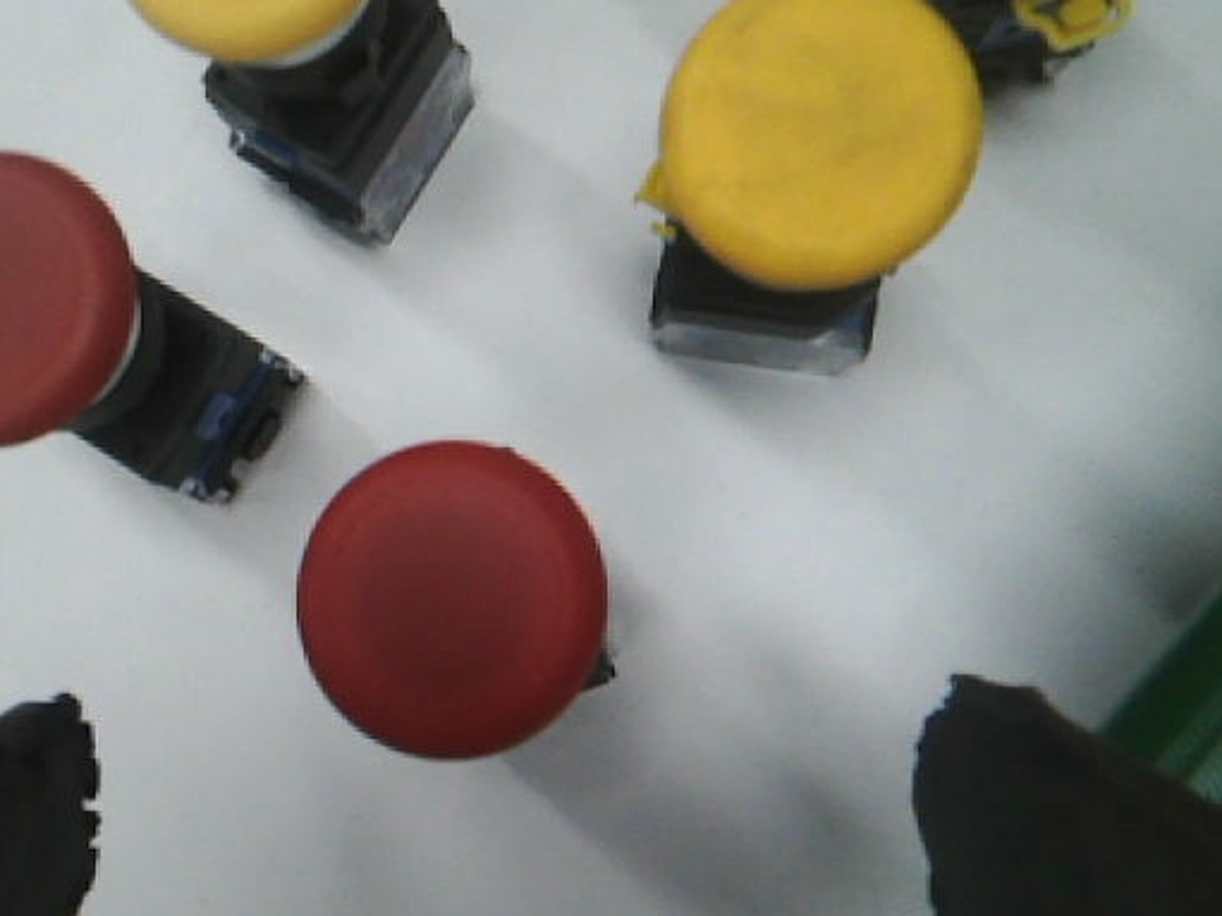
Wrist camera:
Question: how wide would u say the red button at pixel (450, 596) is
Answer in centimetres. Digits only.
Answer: 3.8

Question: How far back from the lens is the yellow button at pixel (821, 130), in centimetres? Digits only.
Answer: 14.0

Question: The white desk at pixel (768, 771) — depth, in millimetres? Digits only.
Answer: 204

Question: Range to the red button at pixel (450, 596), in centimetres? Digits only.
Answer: 13.9

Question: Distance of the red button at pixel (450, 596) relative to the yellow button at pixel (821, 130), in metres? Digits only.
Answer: 0.071

